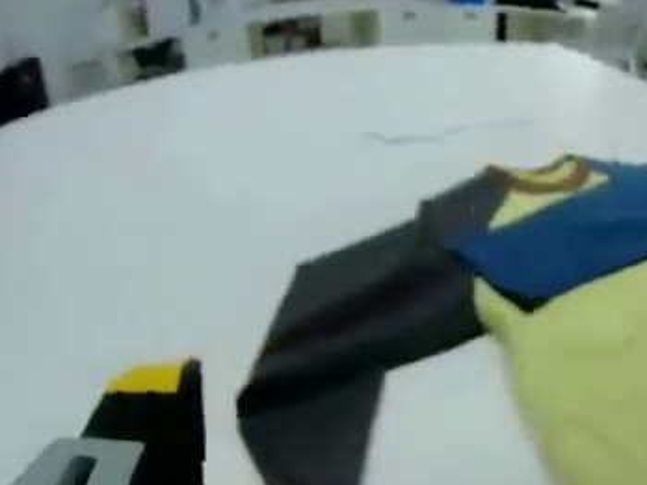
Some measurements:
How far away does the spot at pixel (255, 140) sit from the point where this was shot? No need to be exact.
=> ~54 cm
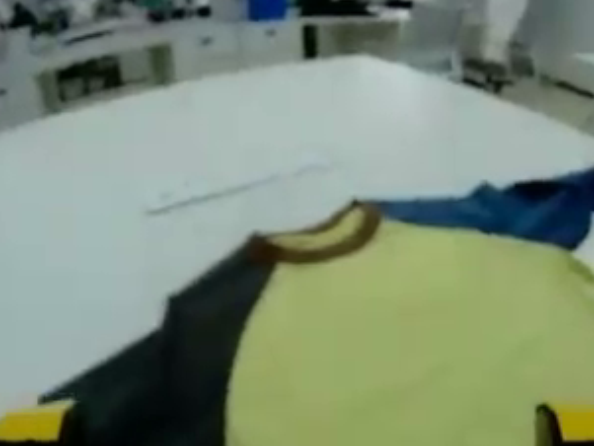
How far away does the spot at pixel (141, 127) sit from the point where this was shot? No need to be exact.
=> ~71 cm
